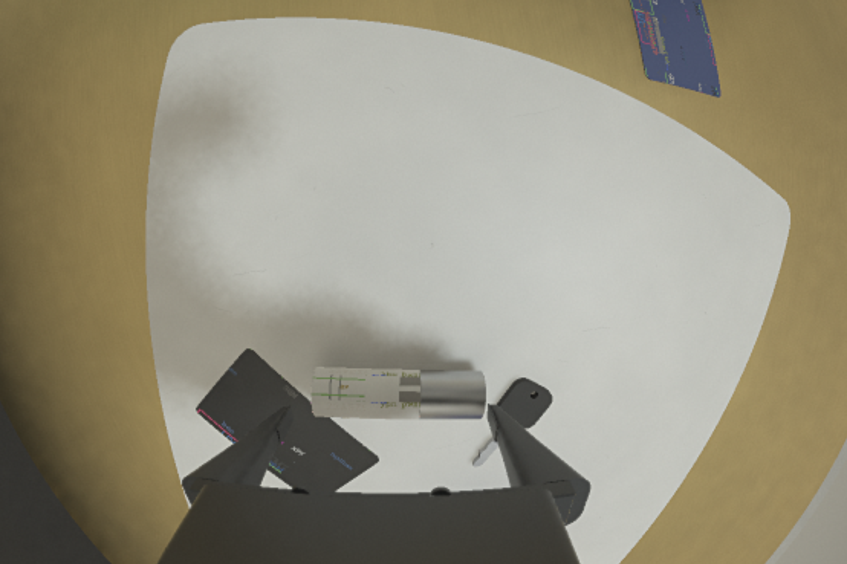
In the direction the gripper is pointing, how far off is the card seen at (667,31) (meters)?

About 0.018 meters, forward only.

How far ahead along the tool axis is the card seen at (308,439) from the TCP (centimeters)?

About 2.0 centimeters along the axis.

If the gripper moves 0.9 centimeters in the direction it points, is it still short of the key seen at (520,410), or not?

yes

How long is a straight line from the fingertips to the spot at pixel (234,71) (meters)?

I'd put it at 0.153 meters.

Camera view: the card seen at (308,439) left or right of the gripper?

Easy: left.

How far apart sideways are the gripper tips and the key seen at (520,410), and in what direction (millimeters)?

Roughly 61 millimeters to the right.

